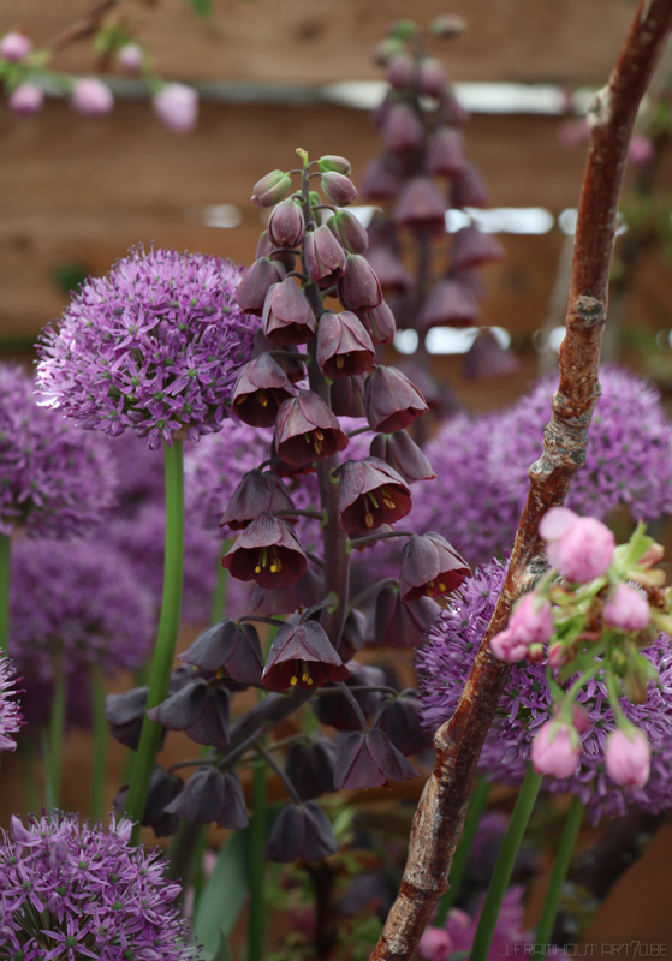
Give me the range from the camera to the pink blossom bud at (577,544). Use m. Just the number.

0.481

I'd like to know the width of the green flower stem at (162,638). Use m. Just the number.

0.008

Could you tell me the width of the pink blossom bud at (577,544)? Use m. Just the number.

0.026

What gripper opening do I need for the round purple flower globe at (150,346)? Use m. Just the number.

0.088

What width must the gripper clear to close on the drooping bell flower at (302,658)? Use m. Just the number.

0.027

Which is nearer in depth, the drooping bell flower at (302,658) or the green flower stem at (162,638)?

drooping bell flower

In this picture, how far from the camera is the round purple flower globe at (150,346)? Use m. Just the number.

0.640

